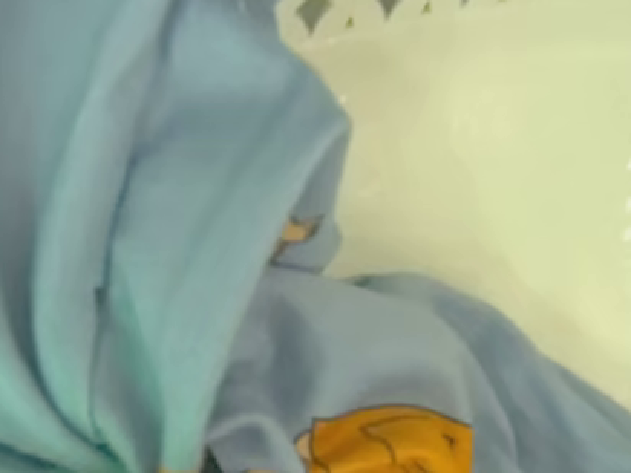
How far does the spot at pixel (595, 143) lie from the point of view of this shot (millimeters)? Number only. 148
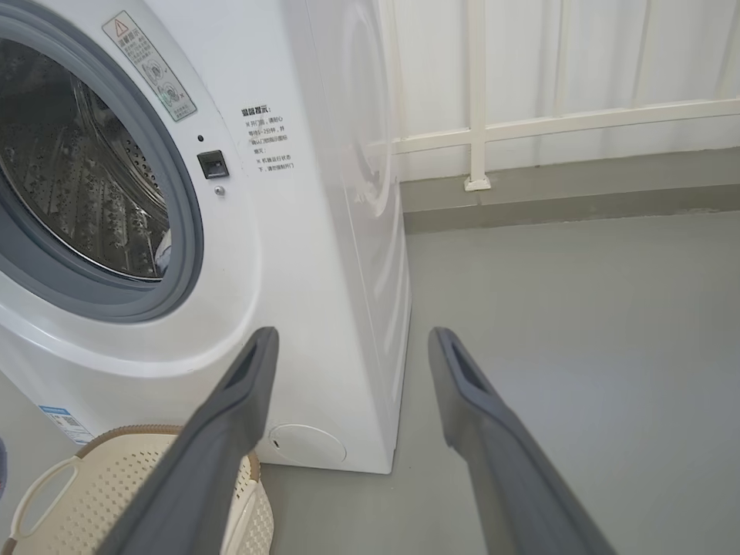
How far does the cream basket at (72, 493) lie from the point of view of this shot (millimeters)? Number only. 459
